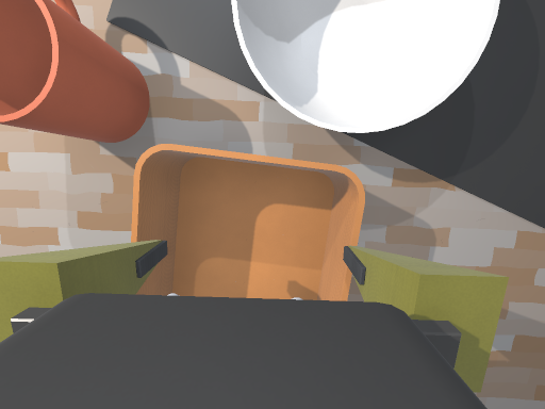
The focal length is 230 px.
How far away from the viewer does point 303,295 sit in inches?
8.23

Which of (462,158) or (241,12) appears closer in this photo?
(241,12)

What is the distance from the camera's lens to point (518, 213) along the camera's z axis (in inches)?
7.78

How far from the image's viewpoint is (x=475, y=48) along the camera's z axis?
136 millimetres

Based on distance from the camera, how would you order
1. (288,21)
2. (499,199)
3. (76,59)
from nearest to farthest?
(76,59) → (288,21) → (499,199)

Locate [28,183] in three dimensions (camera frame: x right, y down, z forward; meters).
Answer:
(-0.214, -0.018, 0.203)

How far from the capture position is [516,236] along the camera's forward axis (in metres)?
0.202

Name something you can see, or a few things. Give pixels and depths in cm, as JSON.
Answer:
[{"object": "mug", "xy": [76, 81], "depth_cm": 12.4}, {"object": "bowl", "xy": [362, 55], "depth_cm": 17.9}, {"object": "bin", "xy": [246, 224], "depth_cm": 20.1}]

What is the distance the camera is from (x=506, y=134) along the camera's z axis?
0.621 feet

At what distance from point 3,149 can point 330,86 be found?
0.281m

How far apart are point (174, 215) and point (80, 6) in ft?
0.589

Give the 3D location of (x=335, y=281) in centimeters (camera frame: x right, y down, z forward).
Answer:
(4.4, 5.4, 16.2)

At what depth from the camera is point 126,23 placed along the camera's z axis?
183 mm

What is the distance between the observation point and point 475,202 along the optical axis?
0.651 feet

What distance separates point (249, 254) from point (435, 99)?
172 mm

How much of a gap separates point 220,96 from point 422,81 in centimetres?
14.8

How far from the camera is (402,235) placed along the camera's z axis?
0.667 feet
